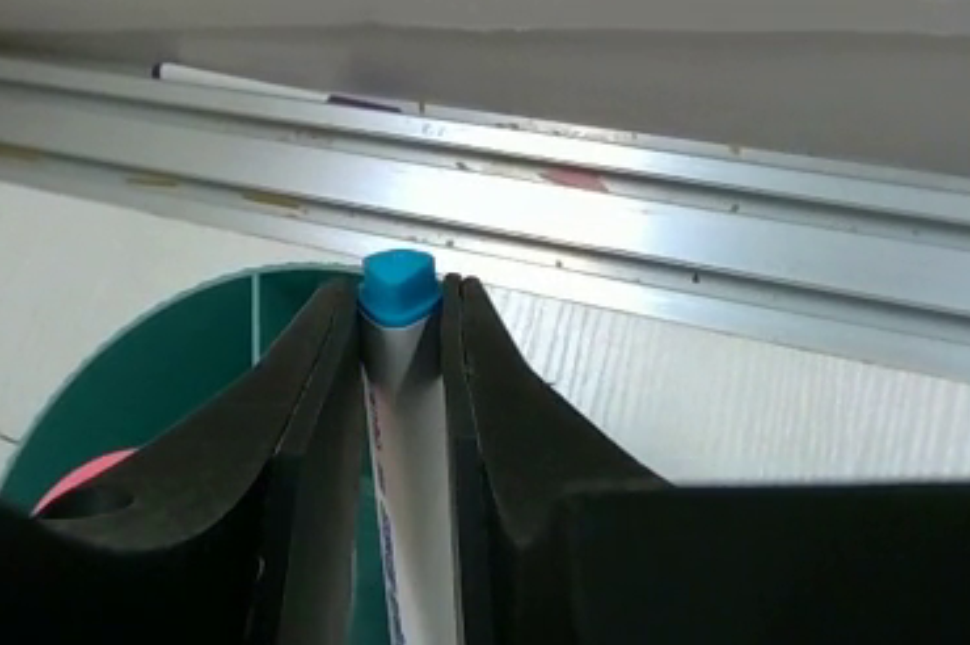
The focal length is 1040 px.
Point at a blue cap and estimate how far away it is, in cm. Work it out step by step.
Pixel: (399, 294)
Opposite edges: (360, 288), (441, 288)
Span in the image = 441 - 360 = 81 px
Real span ~ 1.1 cm
Distance = focal length * real span / span in the image = 1040 * 1.1 / 81 = 14.1 cm
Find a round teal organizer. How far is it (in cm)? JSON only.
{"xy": [166, 365], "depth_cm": 26.3}
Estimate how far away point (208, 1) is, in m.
0.415
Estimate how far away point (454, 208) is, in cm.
36.6
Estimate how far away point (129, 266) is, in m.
0.377
